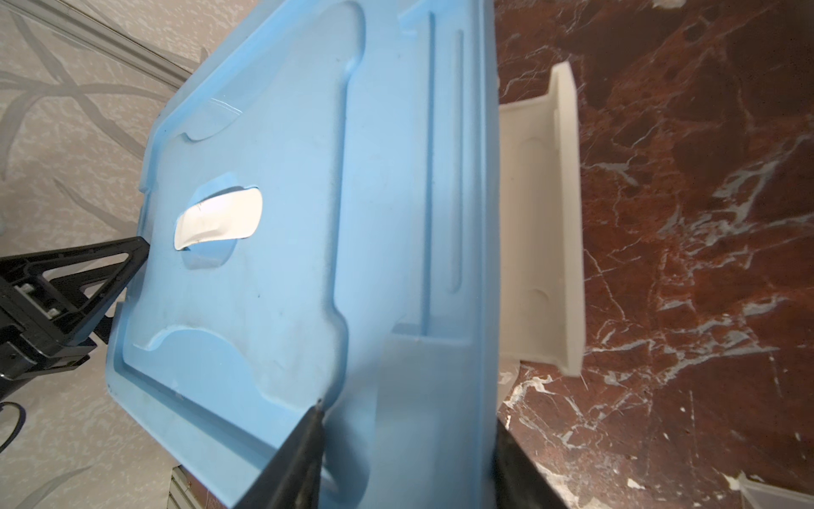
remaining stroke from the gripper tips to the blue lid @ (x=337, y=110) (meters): 0.068
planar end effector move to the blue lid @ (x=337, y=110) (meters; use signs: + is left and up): (0.022, 0.085)
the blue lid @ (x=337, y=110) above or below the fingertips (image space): above
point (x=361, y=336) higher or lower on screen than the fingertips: higher
